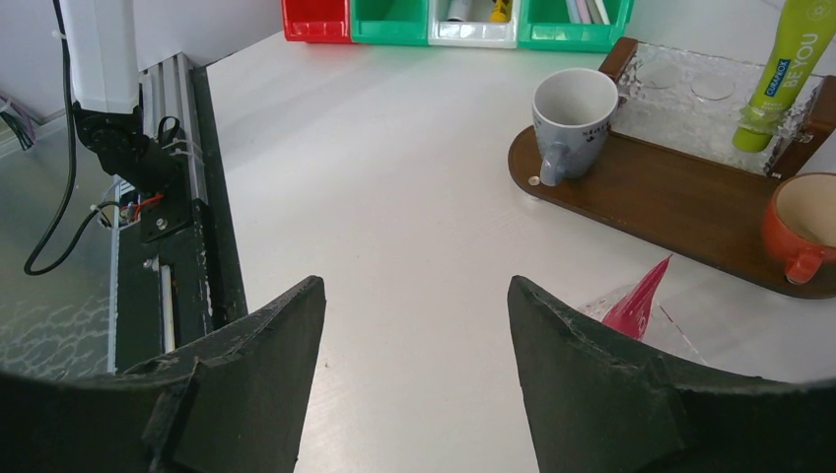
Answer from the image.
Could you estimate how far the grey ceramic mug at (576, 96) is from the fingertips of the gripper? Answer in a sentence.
That's about 12 inches.
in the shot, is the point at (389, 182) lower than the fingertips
No.
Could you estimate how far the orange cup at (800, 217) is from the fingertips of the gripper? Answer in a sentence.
That's about 13 inches.
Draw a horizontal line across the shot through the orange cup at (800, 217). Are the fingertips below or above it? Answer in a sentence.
In the shot, the fingertips are below the orange cup at (800, 217).
